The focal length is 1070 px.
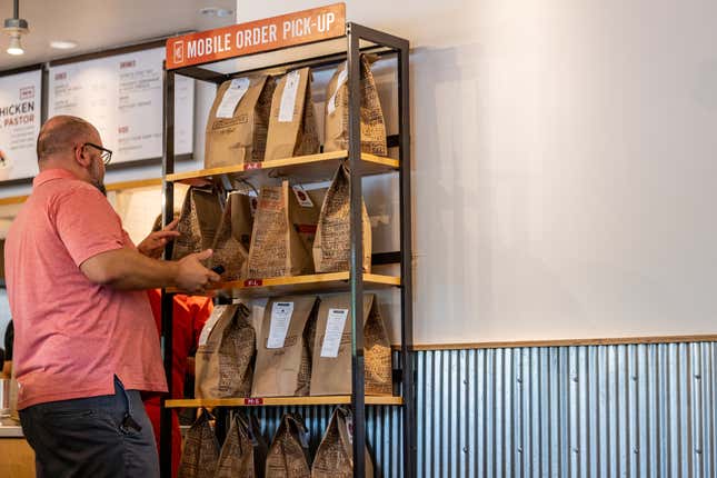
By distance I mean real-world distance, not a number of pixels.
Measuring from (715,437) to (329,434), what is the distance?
1.19 m

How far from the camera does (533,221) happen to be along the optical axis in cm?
339

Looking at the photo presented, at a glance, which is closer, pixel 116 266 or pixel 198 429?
pixel 116 266

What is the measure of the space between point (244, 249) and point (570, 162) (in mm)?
1149

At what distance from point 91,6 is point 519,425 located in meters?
3.58

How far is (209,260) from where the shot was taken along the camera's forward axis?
145 inches

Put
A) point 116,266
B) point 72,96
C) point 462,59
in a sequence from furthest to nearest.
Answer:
point 72,96, point 462,59, point 116,266

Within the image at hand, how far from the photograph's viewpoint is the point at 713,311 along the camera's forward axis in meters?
3.03

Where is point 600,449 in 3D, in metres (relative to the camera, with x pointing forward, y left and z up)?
(3.17, -0.72, -0.62)

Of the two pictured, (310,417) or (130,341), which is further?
(310,417)

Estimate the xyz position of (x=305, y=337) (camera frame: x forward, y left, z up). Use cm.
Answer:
(365, 18, -33)

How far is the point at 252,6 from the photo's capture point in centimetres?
413

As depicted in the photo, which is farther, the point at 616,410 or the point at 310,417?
the point at 310,417

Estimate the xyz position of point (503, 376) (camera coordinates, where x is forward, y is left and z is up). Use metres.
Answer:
(3.38, -0.45, -0.43)

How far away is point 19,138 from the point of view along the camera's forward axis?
23.0ft

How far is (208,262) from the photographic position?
370 centimetres

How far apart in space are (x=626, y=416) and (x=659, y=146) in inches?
31.5

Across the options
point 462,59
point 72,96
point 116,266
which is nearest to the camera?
point 116,266

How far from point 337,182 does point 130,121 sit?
3.31 meters

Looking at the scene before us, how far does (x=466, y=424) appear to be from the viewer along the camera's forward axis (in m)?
3.45

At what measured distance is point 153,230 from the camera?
13.2ft

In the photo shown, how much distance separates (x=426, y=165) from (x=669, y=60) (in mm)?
873

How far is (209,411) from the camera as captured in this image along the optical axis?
3.94m
